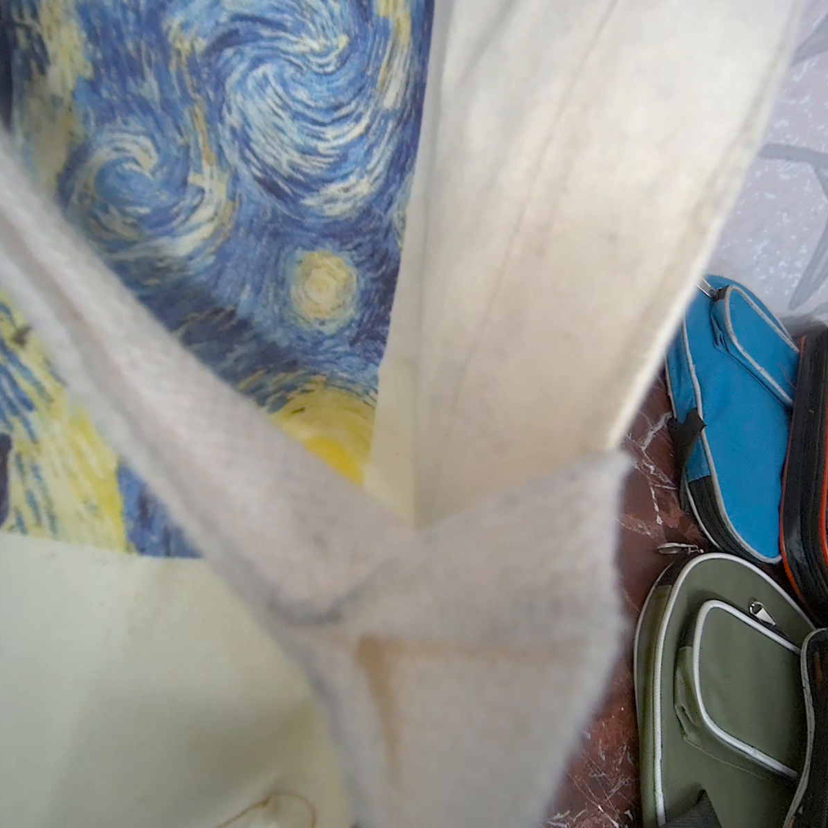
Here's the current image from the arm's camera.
Prompt: Is the blue case at <730, 366> too wide for the fingers, given they open to 200 millimeters?
Response: no

Prompt: Which horizontal direction should the blue case at <730, 366> be moved so that it is in the centre of the image, not off to one side?
Response: left

